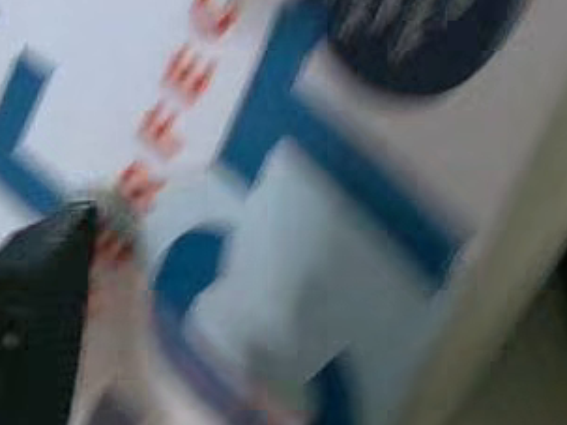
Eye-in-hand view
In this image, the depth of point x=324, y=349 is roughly 0.093 m.
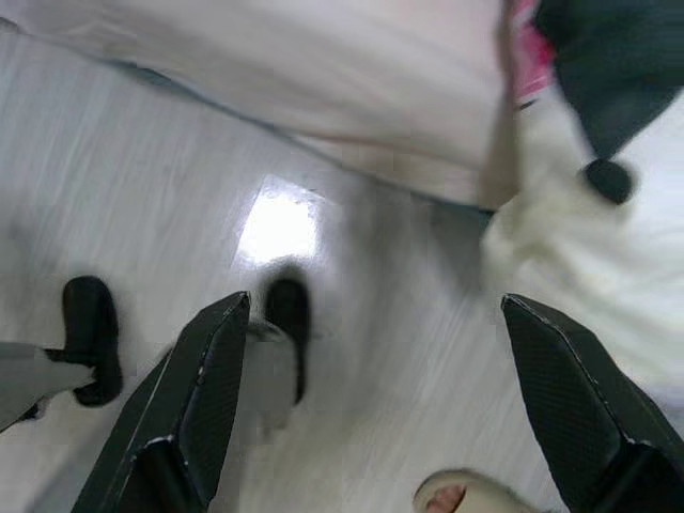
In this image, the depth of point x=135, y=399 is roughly 0.075 m.
